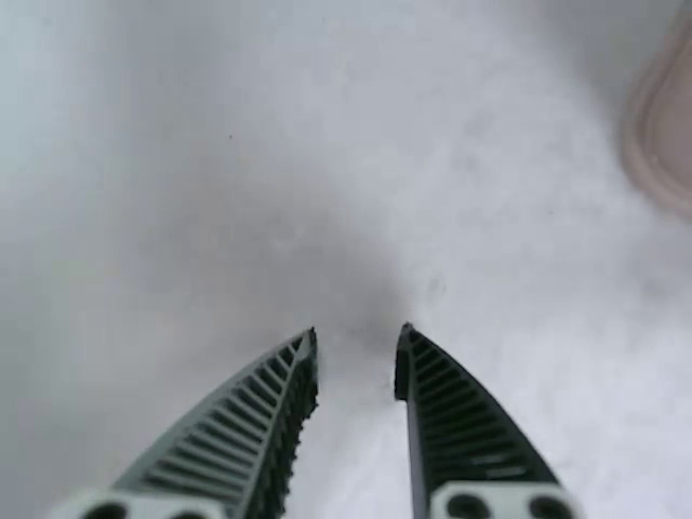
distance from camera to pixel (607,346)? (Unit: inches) About 5.1 inches
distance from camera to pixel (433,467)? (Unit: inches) About 3.4 inches
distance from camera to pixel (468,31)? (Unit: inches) About 5.1 inches
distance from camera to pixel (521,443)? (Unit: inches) About 3.5 inches
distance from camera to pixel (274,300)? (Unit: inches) About 5.4 inches
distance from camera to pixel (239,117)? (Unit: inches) About 5.4 inches
